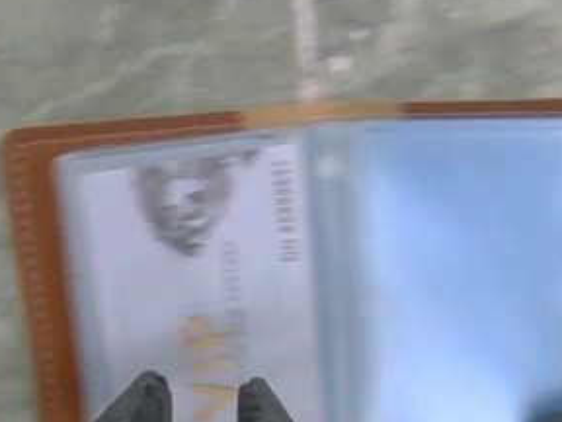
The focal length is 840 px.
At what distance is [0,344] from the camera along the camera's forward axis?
0.626 ft

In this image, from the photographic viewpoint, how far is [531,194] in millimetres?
194

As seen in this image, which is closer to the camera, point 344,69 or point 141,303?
point 141,303

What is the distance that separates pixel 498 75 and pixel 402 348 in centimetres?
8.0

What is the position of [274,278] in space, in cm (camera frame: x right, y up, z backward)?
(-0.2, -1.6, -20.0)

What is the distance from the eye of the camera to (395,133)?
0.209 metres

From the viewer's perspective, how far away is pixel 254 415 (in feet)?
0.384

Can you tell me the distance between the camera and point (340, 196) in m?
0.204

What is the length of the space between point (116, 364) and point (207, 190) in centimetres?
4.4

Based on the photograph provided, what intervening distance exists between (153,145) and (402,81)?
71 millimetres

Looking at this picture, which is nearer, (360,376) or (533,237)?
(533,237)

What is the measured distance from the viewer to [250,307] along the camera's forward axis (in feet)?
0.651

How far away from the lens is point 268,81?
0.689 ft

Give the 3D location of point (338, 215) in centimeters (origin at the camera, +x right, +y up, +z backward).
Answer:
(1.4, -0.2, -20.4)

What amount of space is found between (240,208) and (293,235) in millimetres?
15

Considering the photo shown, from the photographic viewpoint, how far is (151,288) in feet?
0.616

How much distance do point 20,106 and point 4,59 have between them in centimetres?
1.0

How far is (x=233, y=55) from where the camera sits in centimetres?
20.6

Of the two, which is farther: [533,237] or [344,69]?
[344,69]

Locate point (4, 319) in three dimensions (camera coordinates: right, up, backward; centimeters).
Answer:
(-6.4, -2.5, -19.1)

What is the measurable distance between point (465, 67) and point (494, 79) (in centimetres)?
1.0
